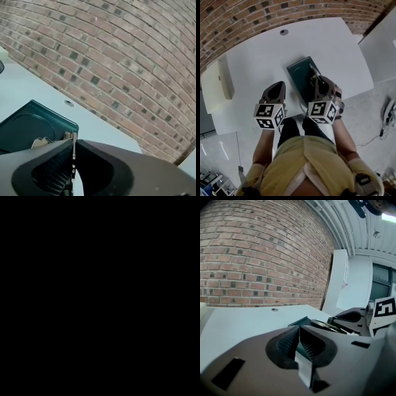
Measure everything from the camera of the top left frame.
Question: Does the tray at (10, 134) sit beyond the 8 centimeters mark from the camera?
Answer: Yes.

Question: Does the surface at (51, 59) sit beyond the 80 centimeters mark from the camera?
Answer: No.

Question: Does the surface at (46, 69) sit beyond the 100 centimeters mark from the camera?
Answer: No.

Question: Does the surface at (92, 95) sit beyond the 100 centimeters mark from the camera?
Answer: No.

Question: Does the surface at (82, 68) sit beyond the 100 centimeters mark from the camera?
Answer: No.

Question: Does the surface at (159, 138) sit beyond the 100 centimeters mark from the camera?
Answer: No.

